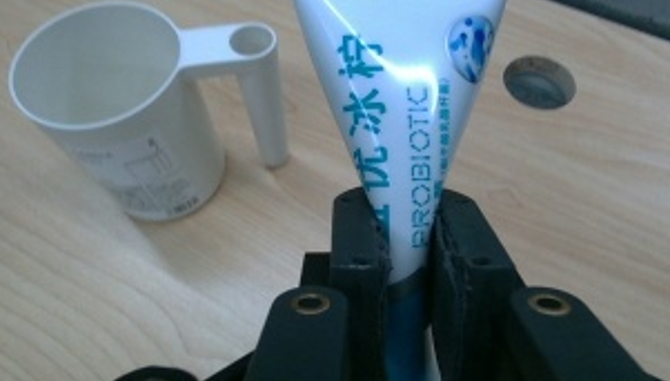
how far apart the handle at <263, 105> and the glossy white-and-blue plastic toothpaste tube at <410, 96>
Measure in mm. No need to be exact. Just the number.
171
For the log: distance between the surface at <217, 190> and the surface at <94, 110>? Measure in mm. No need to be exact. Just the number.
77
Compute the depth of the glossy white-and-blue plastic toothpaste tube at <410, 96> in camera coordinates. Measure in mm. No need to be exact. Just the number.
84
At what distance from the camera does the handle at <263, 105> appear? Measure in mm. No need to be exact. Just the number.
246
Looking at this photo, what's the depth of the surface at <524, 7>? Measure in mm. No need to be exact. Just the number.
369
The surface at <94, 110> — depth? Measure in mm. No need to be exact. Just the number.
262
